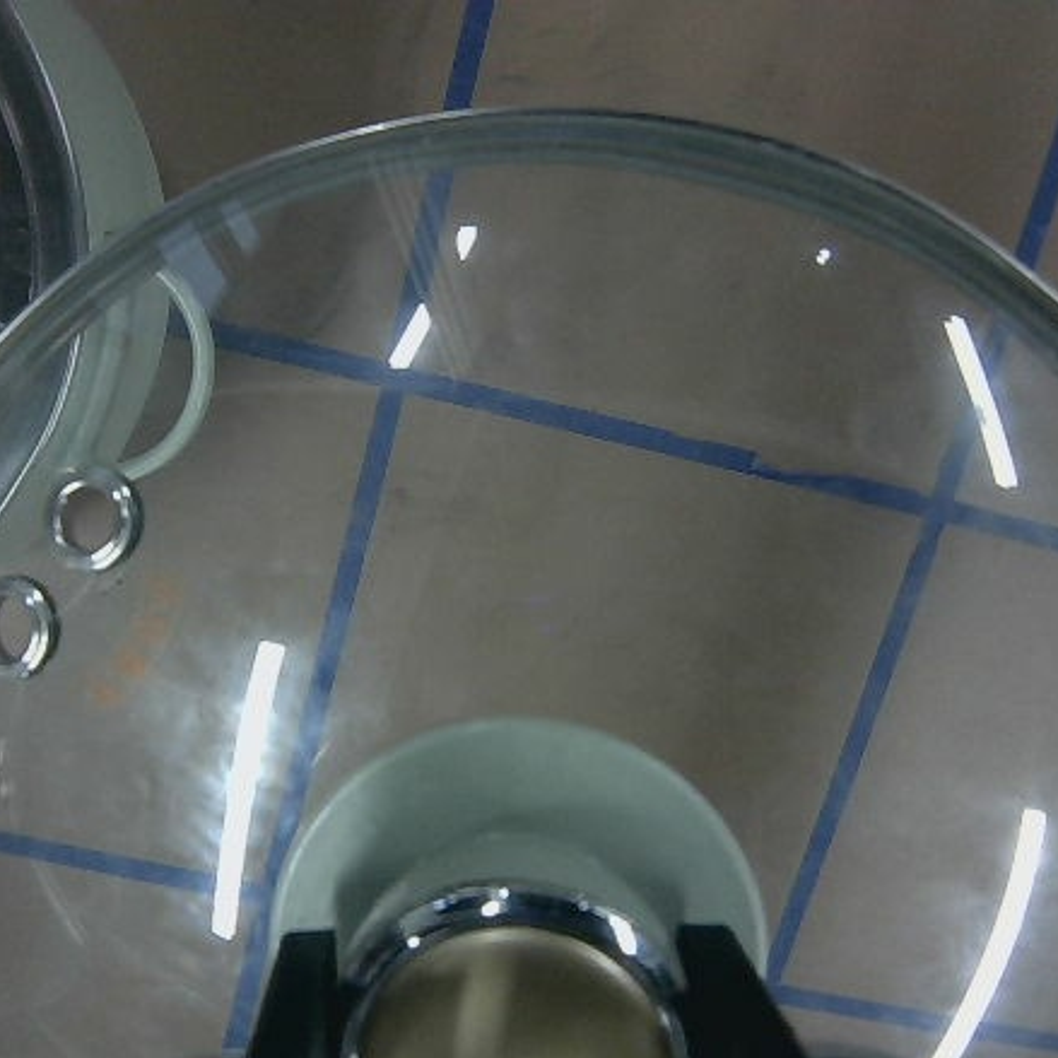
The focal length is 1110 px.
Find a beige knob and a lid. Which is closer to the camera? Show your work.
Beige knob: pixel (514, 1037), depth ≈ 12.7 cm
Lid: pixel (642, 432), depth ≈ 41.7 cm
Compare the depths: 12.7 < 41.7
Closer to the camera: beige knob
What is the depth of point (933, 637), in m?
0.462
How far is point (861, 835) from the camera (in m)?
0.484
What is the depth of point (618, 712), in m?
0.436
